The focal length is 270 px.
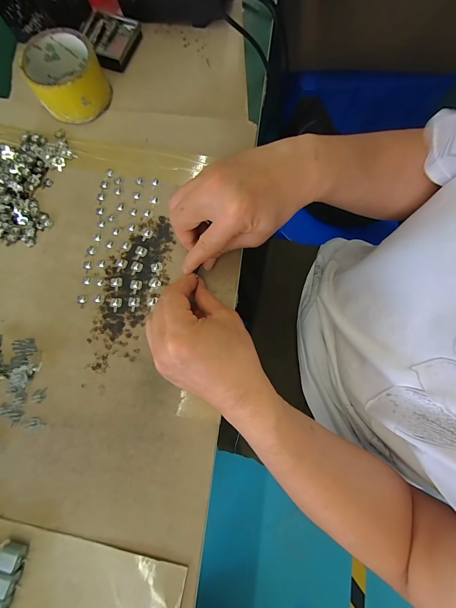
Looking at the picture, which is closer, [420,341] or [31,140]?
[420,341]

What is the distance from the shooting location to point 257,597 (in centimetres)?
91.0

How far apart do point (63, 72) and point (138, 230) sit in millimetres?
248

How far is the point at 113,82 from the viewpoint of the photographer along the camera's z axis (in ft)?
1.177

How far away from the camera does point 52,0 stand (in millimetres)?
316

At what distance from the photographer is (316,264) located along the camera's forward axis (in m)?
0.441

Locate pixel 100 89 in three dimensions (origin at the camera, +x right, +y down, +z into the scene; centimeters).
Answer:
(-15.7, -26.5, 33.2)

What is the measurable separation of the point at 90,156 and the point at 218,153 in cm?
16.0

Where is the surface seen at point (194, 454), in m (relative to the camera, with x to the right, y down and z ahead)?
(-0.033, 0.149, 0.266)

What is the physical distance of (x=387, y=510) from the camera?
25.7 centimetres

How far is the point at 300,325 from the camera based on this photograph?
0.399 meters

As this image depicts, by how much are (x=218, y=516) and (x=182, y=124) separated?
118.4 cm

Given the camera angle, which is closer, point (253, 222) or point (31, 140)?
point (253, 222)

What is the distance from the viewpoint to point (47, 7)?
1.041ft

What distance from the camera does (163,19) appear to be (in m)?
0.371

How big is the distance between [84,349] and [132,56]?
15.39 inches

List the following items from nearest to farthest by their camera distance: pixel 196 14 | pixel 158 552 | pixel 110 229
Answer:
pixel 158 552, pixel 110 229, pixel 196 14

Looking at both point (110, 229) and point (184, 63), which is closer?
point (110, 229)

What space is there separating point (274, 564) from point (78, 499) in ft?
3.558

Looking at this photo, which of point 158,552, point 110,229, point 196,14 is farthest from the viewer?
point 196,14

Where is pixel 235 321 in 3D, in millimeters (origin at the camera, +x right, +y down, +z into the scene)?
(7, 16, 244)

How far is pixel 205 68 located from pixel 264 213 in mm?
279

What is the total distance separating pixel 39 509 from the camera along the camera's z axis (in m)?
0.261
